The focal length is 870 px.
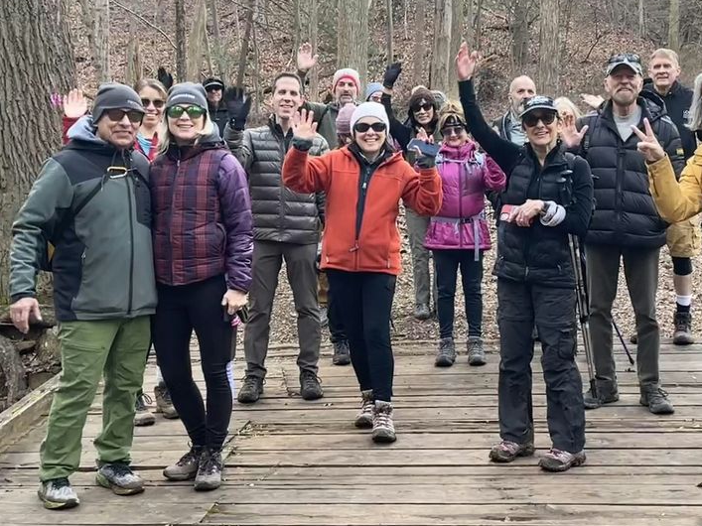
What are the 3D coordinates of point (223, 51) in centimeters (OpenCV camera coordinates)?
(-319, -535, 2201)

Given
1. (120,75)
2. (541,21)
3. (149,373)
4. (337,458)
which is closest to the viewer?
(337,458)

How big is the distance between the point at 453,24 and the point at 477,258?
371 inches

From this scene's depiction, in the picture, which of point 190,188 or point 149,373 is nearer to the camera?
point 190,188

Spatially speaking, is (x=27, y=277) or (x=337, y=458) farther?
(x=337, y=458)

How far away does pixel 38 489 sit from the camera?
16.1ft

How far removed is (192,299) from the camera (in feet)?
15.2

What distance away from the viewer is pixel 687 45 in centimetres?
2502

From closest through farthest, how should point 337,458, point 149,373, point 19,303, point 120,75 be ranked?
point 19,303 < point 337,458 < point 149,373 < point 120,75

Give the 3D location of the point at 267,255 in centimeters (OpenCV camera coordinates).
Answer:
(-57, -6, 608)

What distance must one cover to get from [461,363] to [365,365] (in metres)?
1.66

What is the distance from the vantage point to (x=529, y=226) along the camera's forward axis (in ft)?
15.3

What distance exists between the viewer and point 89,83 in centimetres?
2318

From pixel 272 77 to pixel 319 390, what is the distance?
702 inches

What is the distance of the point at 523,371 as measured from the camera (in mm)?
4765

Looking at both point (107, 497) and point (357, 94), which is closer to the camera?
point (107, 497)

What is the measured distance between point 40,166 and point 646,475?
5483 millimetres

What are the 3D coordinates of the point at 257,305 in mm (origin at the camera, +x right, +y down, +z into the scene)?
(-631, 283, 6096)

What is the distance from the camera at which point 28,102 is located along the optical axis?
7.50 metres

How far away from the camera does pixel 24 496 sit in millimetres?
4827

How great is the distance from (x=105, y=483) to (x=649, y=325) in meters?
3.32

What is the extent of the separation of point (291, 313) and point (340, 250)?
4311 mm

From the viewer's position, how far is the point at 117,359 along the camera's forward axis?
186 inches
